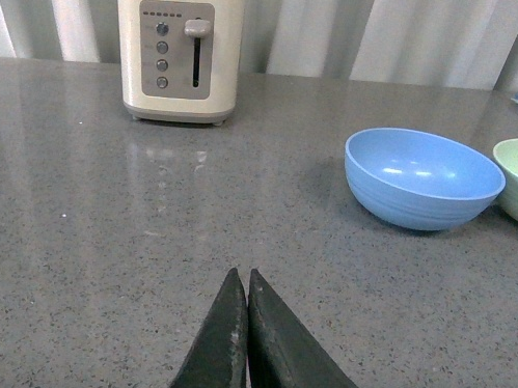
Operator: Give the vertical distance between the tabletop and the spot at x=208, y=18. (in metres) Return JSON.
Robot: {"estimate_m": 0.141}
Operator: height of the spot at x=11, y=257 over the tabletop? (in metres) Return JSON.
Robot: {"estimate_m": 0.000}
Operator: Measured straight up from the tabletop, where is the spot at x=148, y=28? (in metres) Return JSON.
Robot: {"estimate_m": 0.126}
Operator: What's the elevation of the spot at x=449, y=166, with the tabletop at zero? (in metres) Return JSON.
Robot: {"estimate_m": 0.035}
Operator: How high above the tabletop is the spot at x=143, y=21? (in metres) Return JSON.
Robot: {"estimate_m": 0.134}
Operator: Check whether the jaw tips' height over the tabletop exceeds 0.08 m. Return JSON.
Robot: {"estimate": true}
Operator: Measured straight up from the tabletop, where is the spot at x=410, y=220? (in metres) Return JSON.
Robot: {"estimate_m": 0.024}
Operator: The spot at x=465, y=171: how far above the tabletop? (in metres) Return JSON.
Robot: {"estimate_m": 0.038}
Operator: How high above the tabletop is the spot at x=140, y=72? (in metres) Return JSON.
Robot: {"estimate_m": 0.074}
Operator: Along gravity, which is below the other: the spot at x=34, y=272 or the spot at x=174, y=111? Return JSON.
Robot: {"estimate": "spot at x=34, y=272"}
